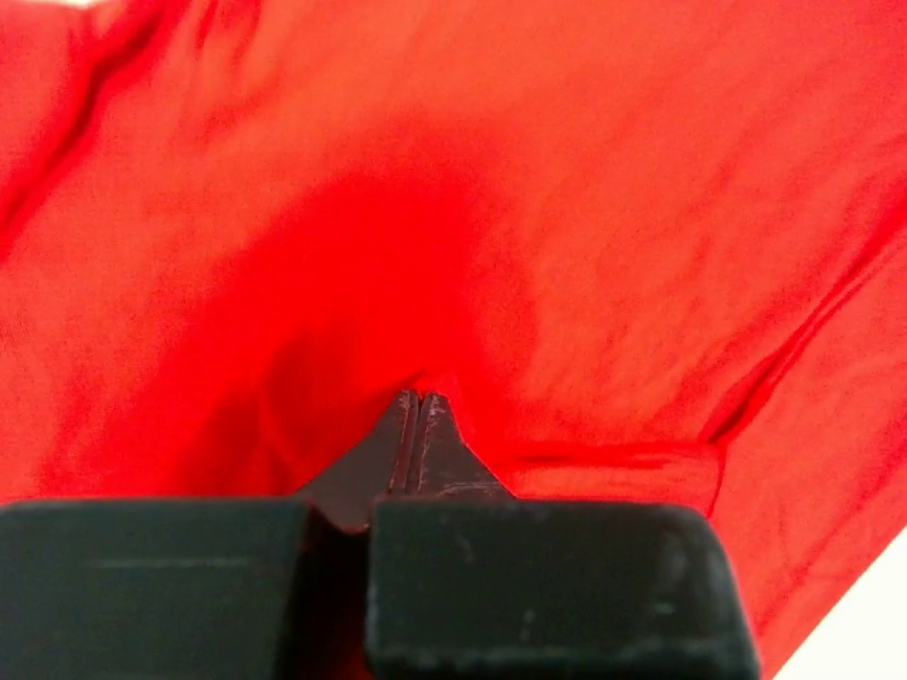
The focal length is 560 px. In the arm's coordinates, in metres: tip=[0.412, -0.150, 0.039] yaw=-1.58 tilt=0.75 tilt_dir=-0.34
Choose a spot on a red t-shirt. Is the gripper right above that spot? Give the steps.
Red t-shirt: at (567, 214)
Going straight down, the gripper lands at: (401, 383)
Error right in the image: about 0.055 m
Error up in the image: about 0.053 m
Image right, in the arm's axes = (cos(yaw), sin(yaw)) = (cos(-1.58), sin(-1.58)) = (-0.009, -1.000)
Image up, in the arm's axes = (-sin(yaw), cos(yaw)) = (1.000, -0.009)
Move = error right * image right + error up * image up = 0.055 * (-0.009, -1.000) + 0.053 * (1.000, -0.009) = (0.053, -0.055) m
Goal = tip + move = (0.412, -0.150) + (0.053, -0.055) = (0.465, -0.205) m
Distance to move = sqrt(0.053^2 + (-0.055)^2) = 0.076 m
Lined up (within 0.02 m)? 0.076 >= 0.02, so no
